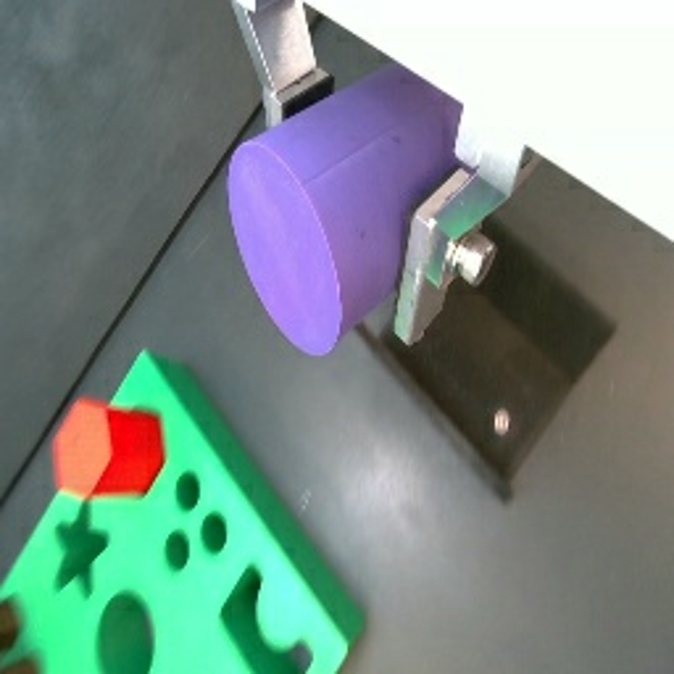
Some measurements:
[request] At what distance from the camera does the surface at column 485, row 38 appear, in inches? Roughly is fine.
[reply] 3 in
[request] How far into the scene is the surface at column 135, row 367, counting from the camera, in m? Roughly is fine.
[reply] 0.33 m
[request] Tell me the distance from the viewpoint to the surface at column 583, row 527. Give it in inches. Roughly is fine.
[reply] 10 in
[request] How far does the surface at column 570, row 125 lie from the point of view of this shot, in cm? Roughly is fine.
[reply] 6 cm
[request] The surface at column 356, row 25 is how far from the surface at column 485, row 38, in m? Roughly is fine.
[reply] 0.03 m
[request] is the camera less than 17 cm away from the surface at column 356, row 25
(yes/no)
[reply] yes
